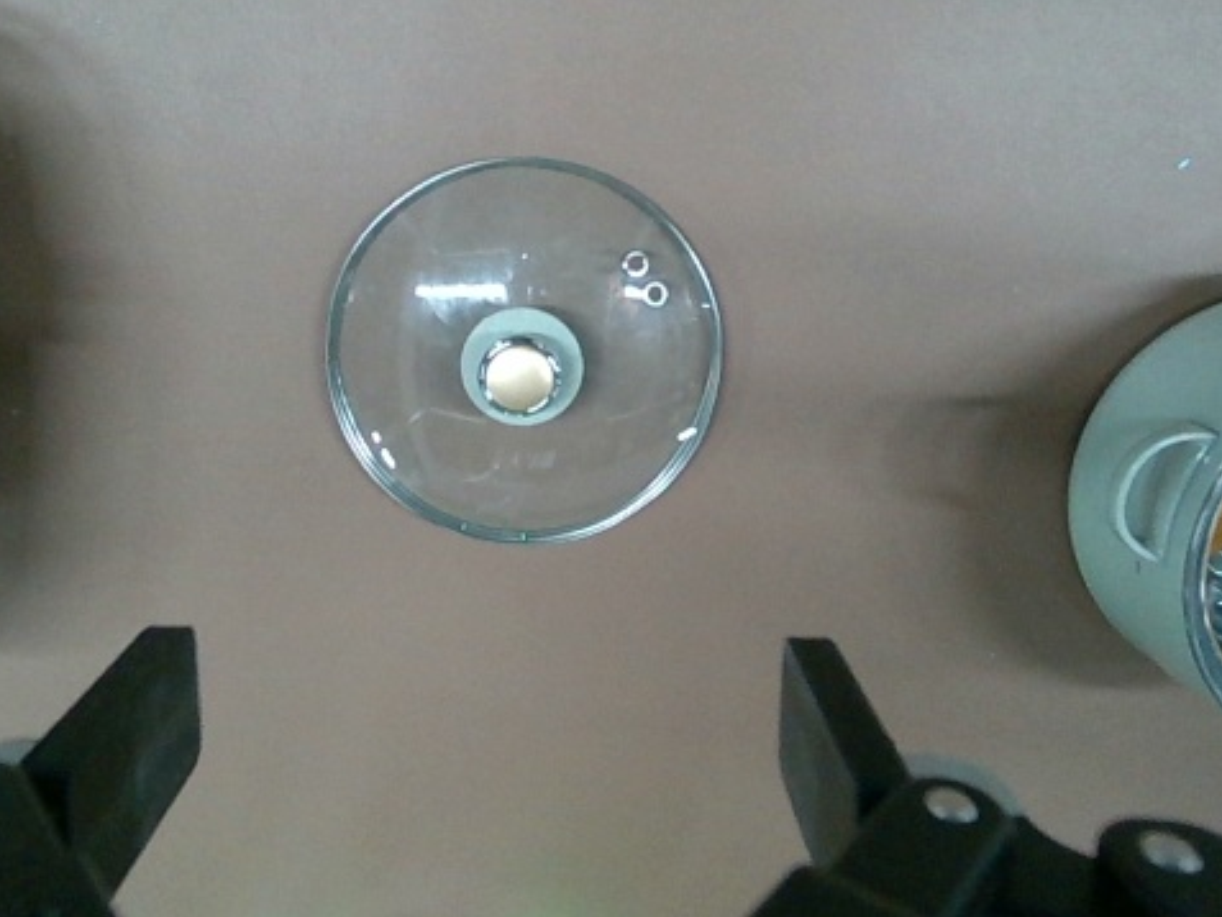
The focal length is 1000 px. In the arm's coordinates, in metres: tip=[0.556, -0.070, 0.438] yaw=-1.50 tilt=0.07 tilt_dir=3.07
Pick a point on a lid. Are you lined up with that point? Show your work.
Lid: at (521, 347)
Spot straight below the gripper: (543, 311)
Error right in the image ≈ -0.012 m
Error up in the image ≈ -0.017 m
Image right, in the arm's axes = (cos(yaw), sin(yaw)) = (cos(-1.50), sin(-1.50)) = (0.071, -0.997)
Image up, in the arm's axes = (-sin(yaw), cos(yaw)) = (0.997, 0.071)
Move = error right * image right + error up * image up = -0.012 * (0.071, -0.997) + (-0.017) * (0.997, 0.071) = (-0.018, 0.011) m
Target = tip + move = (0.556, -0.070) + (-0.018, 0.011) = (0.538, -0.059) m
Distance to move = sqrt((-0.018)^2 + 0.011^2) = 0.021 m
Lined up (within 0.02 m)? 0.021 >= 0.02, so no
